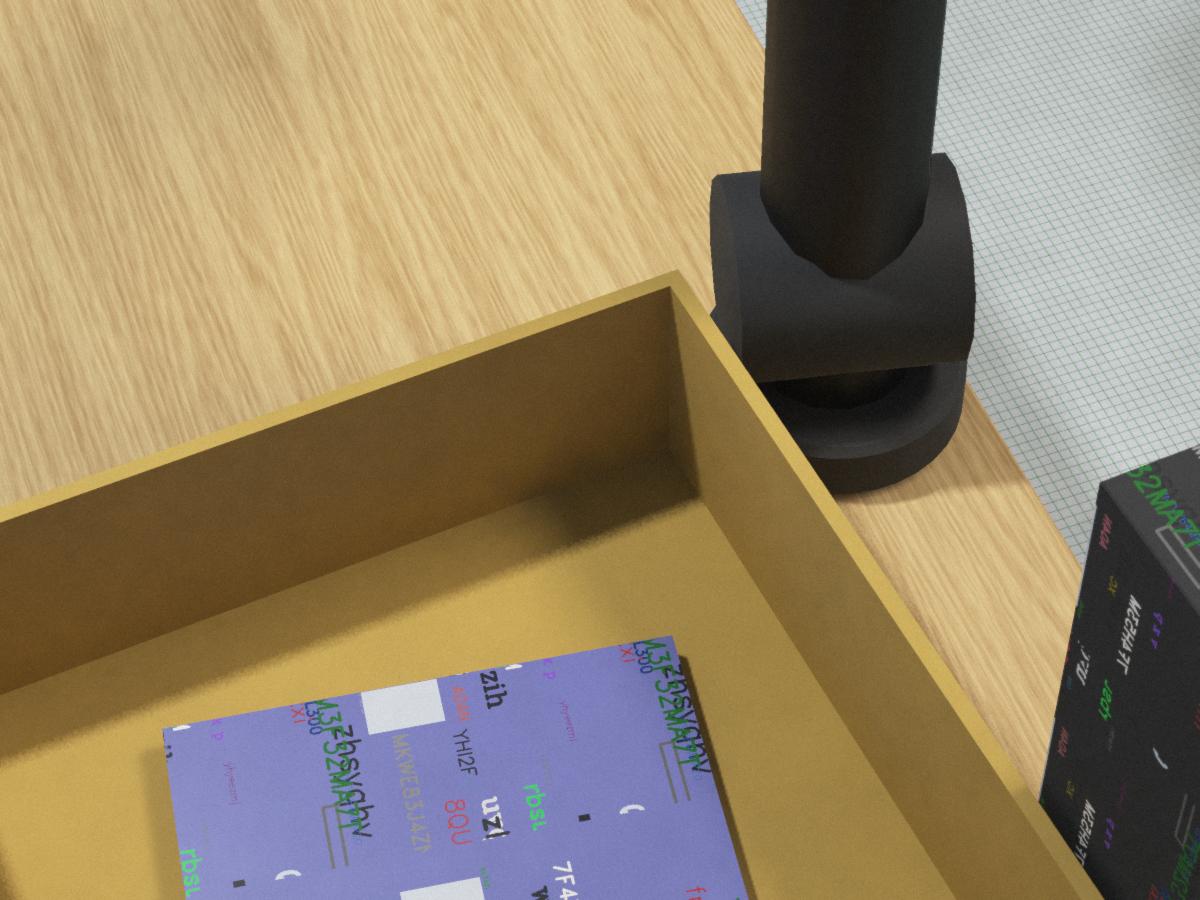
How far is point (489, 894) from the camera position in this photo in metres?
1.22

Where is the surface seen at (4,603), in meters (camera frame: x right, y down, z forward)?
(-0.267, 0.069, 1.259)

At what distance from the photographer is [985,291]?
2.29 m

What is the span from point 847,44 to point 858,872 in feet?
1.18

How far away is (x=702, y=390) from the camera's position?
1.31 m

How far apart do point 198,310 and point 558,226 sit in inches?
7.71

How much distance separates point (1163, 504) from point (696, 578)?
39.7cm

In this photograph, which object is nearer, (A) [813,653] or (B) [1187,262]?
(A) [813,653]

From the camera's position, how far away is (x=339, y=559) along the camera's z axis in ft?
4.41

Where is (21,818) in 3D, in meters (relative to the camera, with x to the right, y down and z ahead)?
(-0.259, 0.165, 1.260)

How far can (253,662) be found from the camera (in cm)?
131.4

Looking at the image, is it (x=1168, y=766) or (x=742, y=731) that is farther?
(x=742, y=731)

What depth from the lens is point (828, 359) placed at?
1322 mm

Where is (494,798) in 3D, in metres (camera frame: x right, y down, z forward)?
(-0.047, 0.155, 1.246)

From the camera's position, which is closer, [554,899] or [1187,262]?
[554,899]

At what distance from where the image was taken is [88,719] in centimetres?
129.4

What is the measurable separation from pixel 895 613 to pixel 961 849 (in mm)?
107

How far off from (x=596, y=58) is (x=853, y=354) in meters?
0.34

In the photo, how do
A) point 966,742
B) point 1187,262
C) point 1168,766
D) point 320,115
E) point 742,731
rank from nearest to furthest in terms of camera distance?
point 1168,766
point 966,742
point 742,731
point 320,115
point 1187,262

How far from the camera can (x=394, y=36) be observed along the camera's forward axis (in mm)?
1598

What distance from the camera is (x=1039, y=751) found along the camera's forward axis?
1280 millimetres

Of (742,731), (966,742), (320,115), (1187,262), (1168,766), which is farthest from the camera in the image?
(1187,262)

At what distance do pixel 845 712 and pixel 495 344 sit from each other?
232mm
